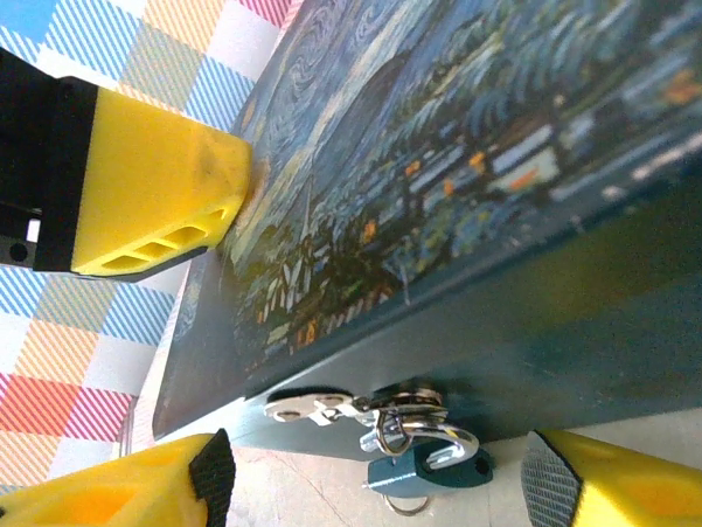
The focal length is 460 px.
**Question:** Where is the hasp at pixel (x=313, y=408) vertically relative to where my hand is pointing, in the wrist camera image (mm)?
**Answer:** Moving 14 mm up aligns it.

**Question:** Can you confirm the jaws are lined up with the tiny blue padlock at pixel (x=428, y=470) to within 40 mm? True or false?
**Answer:** True

**Question:** How far left/right must the TCP travel to sit in line with the hasp at pixel (x=313, y=408) (mm)?
**Answer:** 12 mm left or so.

**Question:** How far must the end effector move forward until its tips are level with the tiny blue padlock at pixel (x=428, y=470) (mm)?
**Answer:** 13 mm from the fingertips.

